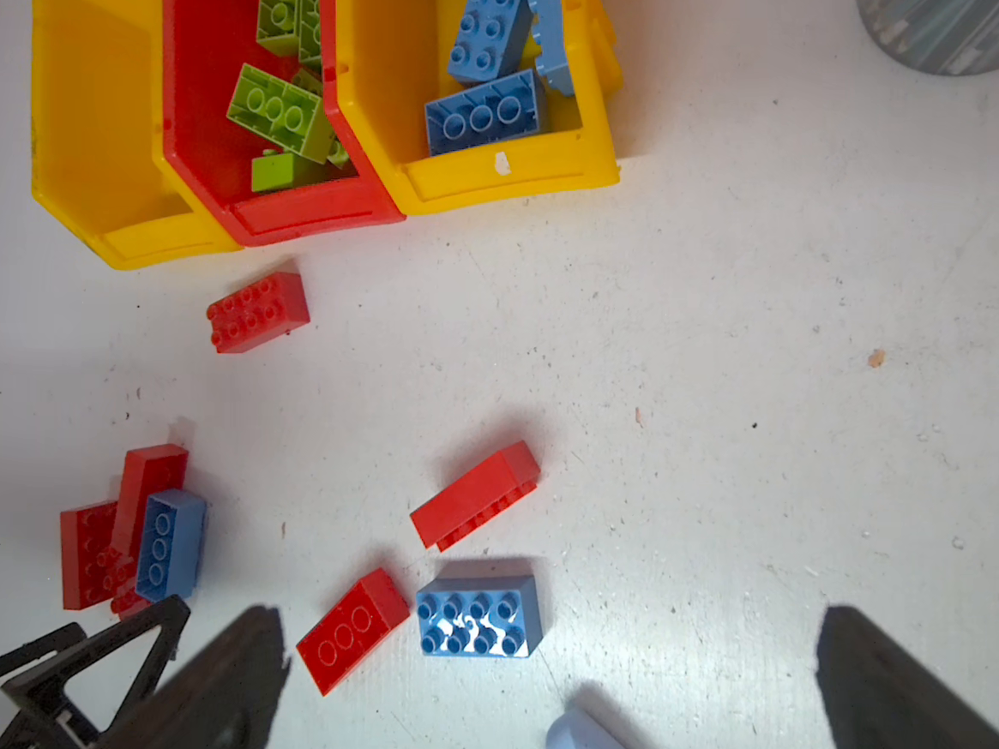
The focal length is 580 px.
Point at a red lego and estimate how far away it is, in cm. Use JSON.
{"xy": [372, 610], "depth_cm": 32.5}
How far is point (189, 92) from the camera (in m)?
0.34
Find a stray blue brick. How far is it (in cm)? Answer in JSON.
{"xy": [475, 614], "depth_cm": 29.9}
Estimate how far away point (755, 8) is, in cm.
28.0
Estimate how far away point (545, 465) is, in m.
0.31
